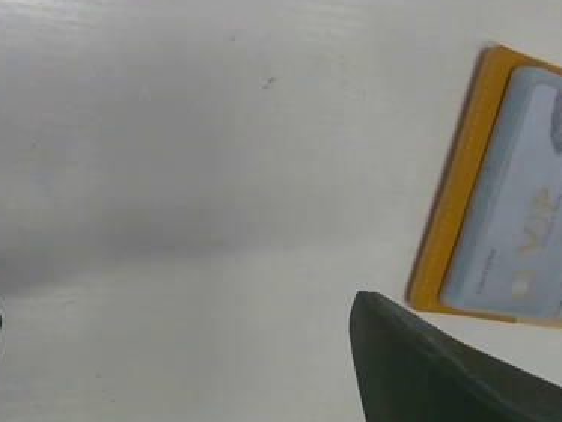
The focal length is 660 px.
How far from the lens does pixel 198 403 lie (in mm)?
240

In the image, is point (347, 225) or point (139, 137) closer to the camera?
point (139, 137)

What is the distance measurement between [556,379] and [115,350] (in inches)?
8.28

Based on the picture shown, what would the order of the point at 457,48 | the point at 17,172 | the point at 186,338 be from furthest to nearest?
the point at 457,48 > the point at 186,338 > the point at 17,172

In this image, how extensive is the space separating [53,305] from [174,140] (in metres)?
0.07

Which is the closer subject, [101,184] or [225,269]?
[101,184]

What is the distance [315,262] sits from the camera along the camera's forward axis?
0.25 meters

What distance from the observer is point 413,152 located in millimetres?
254

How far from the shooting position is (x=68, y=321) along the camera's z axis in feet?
0.69

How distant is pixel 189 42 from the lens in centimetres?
20.8

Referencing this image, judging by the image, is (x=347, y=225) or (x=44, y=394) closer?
(x=44, y=394)

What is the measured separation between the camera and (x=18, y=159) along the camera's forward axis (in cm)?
19.3

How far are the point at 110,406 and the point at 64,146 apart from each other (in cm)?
9.4

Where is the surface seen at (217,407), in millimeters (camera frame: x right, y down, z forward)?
(-24, 74, 244)

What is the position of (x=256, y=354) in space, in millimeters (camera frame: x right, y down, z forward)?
(-10, 54, 246)

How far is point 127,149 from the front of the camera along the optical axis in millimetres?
207

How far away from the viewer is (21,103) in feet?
0.62

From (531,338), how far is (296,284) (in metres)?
0.12

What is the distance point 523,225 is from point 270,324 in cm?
10.8

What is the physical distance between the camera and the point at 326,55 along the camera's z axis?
23.0 centimetres

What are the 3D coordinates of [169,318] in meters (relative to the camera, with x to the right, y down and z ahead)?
(-0.040, 0.038, 0.227)

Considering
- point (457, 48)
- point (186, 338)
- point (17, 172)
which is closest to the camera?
point (17, 172)

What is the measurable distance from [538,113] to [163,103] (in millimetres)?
142
